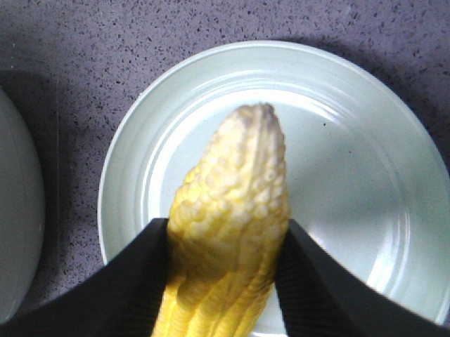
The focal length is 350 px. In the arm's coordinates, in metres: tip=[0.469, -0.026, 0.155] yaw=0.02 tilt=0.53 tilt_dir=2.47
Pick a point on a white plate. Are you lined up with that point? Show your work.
White plate: at (368, 177)
Going straight down, the gripper lands at: (225, 245)
Gap right in the picture ≈ 0.042 m
Gap up in the picture ≈ 0.019 m
Picture right, in the arm's axes = (cos(yaw), sin(yaw)) = (cos(0.02), sin(0.02)) = (1.000, 0.020)
Picture up, in the arm's axes = (-sin(yaw), cos(yaw)) = (-0.020, 1.000)
Move = gap right × picture right + gap up × picture up = 0.042 × (1.000, 0.020) + 0.019 × (-0.020, 1.000) = (0.042, 0.020) m
New position = tip + move = (0.469, -0.026) + (0.042, 0.020) = (0.511, -0.006) m
Distance to move = √(0.042² + 0.020²) = 0.047 m
Lined up (within 0.02 m)? 0.047 ≥ 0.02, so no
